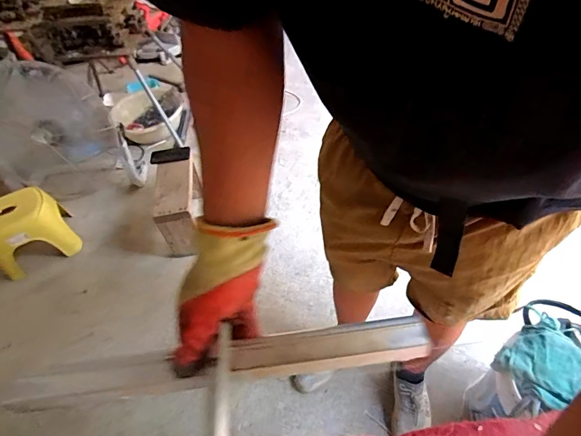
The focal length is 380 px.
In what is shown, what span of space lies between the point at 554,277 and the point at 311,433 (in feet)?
2.67

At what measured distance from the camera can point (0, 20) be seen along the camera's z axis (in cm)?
215.6

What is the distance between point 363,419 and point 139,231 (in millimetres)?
1215

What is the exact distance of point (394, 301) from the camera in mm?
1333

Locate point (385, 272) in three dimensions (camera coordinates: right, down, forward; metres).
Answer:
(0.214, 0.124, 0.832)

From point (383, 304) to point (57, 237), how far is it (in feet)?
4.45

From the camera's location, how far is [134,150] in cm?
197.6

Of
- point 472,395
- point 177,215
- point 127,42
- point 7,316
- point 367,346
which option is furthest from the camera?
point 127,42

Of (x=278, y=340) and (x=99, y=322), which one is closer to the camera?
(x=278, y=340)

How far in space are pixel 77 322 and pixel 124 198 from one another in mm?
642

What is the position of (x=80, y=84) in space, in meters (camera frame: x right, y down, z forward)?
(-1.145, -0.716, 2.168)

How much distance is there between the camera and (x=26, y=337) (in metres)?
1.57

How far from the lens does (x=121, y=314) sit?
1.43 meters

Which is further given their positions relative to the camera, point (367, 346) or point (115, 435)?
point (115, 435)

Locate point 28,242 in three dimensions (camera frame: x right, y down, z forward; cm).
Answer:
(-104.7, 10.3, 154.8)

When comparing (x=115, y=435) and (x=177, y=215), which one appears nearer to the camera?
(x=115, y=435)

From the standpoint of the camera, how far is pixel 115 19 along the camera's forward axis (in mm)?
1748

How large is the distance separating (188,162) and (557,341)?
133.0 cm

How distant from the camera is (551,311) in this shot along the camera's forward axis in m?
0.89

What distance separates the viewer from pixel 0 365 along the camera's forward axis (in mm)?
1471

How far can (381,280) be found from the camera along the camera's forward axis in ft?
2.84

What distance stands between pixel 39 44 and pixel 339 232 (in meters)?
2.33

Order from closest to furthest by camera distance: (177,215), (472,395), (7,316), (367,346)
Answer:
1. (367,346)
2. (472,395)
3. (177,215)
4. (7,316)
